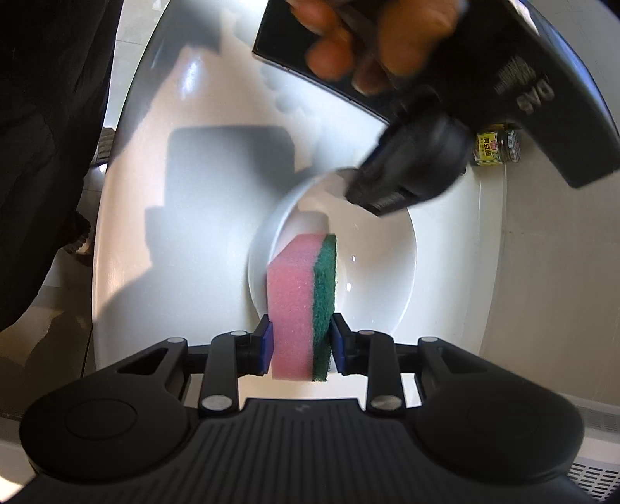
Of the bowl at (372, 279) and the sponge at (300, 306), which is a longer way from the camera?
bowl
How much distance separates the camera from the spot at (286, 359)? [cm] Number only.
12.4
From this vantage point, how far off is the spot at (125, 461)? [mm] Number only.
34
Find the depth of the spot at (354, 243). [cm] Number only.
24.9
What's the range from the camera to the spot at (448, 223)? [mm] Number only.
377
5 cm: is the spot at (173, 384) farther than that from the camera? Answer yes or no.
Yes.
